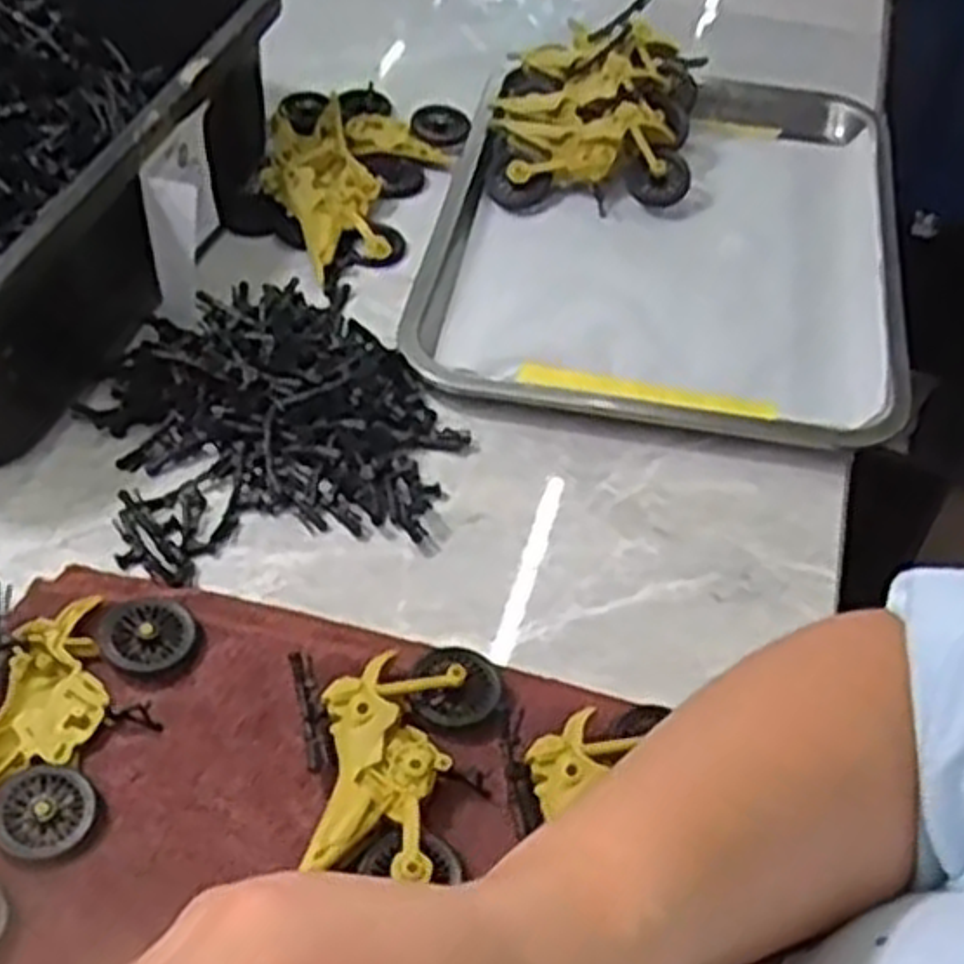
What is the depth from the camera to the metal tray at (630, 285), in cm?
68.0
